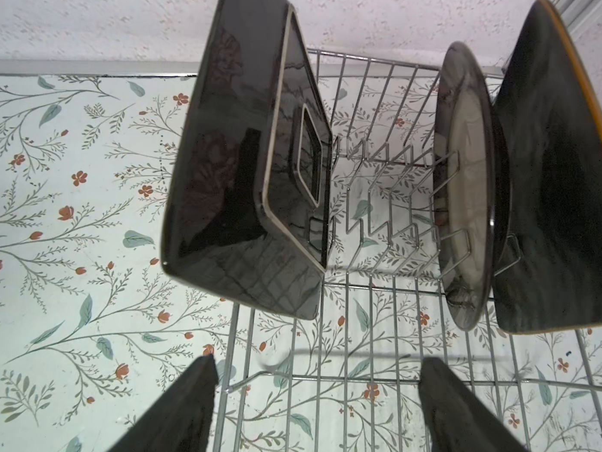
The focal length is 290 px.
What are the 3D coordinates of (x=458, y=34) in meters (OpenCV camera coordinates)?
(0.249, -0.283, 0.425)

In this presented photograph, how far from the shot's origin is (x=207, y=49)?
0.405ft

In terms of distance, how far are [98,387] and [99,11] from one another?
1.325 feet

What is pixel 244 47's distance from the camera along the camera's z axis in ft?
0.46

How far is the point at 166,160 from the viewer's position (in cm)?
35.8

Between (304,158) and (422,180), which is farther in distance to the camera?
(422,180)

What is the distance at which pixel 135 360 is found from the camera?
0.963 feet

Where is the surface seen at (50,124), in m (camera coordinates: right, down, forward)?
(-0.299, -0.116, 0.362)

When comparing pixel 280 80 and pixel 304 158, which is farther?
pixel 304 158

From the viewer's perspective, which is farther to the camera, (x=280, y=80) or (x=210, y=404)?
(x=280, y=80)

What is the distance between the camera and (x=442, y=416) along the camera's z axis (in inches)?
3.13

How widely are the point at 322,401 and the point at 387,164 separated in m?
0.26

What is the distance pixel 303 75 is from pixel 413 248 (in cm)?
23.0

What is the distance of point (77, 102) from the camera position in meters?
0.37

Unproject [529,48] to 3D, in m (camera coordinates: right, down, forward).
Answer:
(0.173, -0.125, 0.200)

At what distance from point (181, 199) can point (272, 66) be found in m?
0.10

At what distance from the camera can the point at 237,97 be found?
133mm

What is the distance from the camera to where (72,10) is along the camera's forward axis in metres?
0.36

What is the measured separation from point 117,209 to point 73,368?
14.8 centimetres

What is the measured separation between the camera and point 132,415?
0.28m

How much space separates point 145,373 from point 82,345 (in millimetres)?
65

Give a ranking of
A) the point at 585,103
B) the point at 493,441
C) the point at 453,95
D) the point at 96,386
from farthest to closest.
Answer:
the point at 96,386
the point at 453,95
the point at 585,103
the point at 493,441

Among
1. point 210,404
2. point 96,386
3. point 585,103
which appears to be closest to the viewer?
point 210,404
